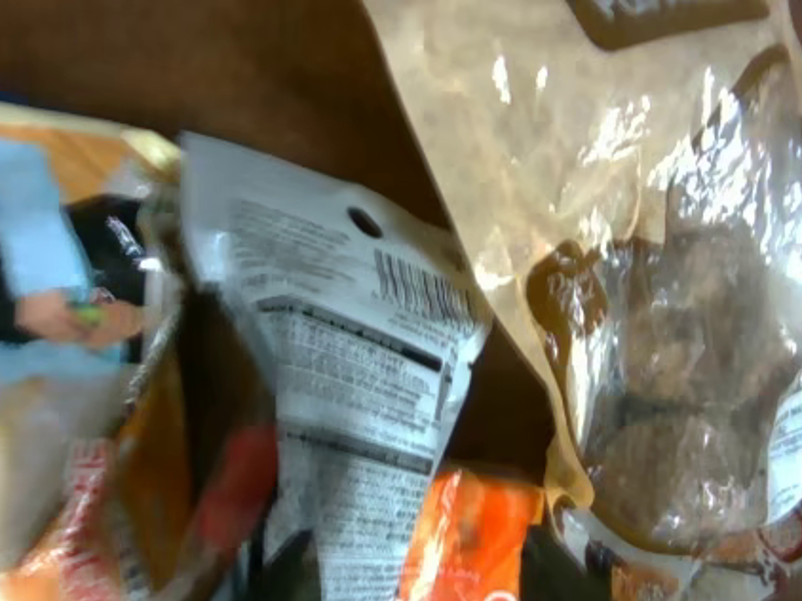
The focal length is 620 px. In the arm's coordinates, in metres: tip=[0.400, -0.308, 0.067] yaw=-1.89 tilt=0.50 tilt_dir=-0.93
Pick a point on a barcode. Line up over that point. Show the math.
Barcode: at (417, 288)
Spot straight below the gripper: (383, 514)
Gap right in the picture: about 0.010 m
Gap up in the picture: about 0.044 m
Picture right, in the arm's axes = (cos(yaw), sin(yaw)) = (cos(-1.89), sin(-1.89)) = (-0.314, -0.949)
Picture up, in the arm's axes = (-sin(yaw), cos(yaw)) = (0.949, -0.314)
Move = gap right * picture right + gap up * picture up = 0.010 * (-0.314, -0.949) + 0.044 * (0.949, -0.314) = (0.039, -0.023) m
Target = tip + move = (0.400, -0.308) + (0.039, -0.023) = (0.439, -0.331) m
Distance to move = sqrt(0.039^2 + (-0.023)^2) = 0.045 m
Lined up before the move (within 0.02 m)? 0.045 >= 0.02, so no
